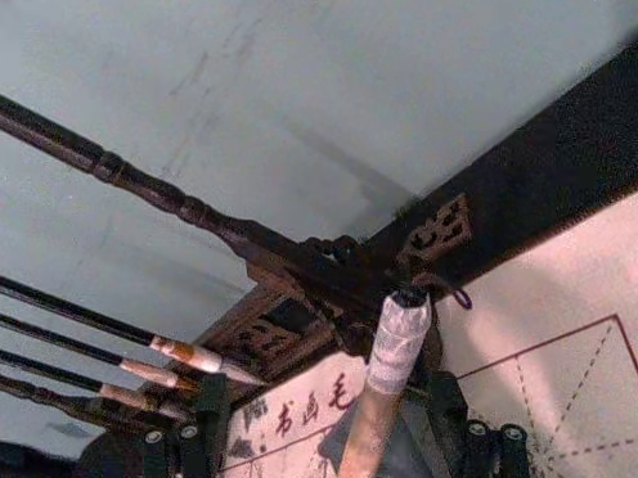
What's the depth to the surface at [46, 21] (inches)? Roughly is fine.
About 11 inches.
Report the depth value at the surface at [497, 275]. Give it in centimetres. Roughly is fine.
About 28 centimetres.
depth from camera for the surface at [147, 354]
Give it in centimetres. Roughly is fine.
About 60 centimetres.
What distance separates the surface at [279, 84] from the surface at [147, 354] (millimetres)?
About 410 millimetres.
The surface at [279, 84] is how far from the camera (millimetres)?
About 311 millimetres.
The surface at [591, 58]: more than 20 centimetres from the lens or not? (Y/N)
Y.
